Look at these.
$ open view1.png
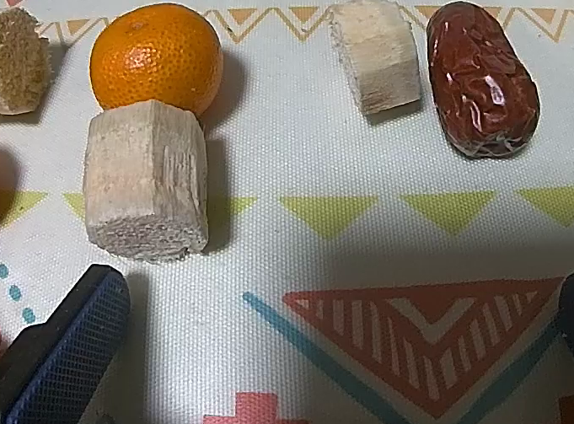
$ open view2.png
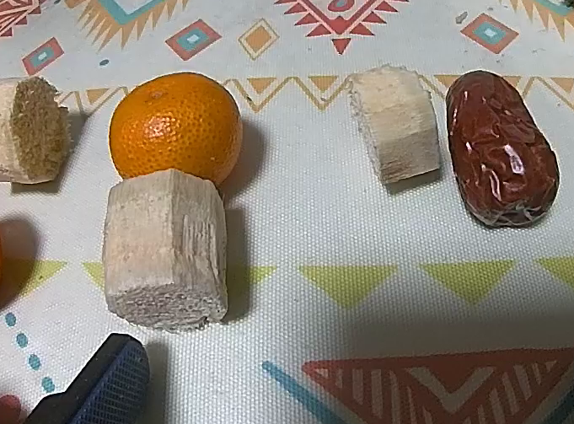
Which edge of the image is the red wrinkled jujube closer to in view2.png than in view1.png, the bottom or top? Bottom.
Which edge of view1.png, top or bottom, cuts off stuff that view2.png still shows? Top.
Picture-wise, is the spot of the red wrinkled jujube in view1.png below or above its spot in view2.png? Above.
